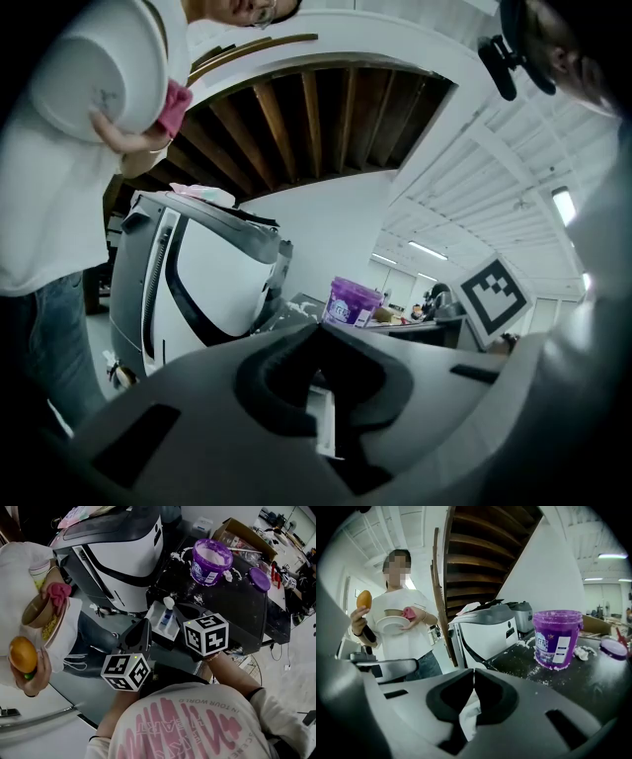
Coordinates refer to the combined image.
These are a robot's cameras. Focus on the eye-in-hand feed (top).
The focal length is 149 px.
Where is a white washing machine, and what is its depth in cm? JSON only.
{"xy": [212, 272], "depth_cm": 39.5}
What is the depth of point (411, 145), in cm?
127.2
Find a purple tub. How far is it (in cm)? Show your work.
Location: (353, 301)
Edges: (329, 298), (374, 310)
Size in pixels = √((374 − 329)² + (310 − 298)²) = 47 px
Physical size ≈ 13.2 cm
Depth = focal length × physical size ÷ size in pixels = 149 × 13.2 ÷ 47 = 41.8 cm
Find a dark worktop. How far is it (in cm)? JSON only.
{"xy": [297, 304], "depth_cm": 53.9}
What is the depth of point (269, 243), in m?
0.546
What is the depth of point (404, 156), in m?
1.466
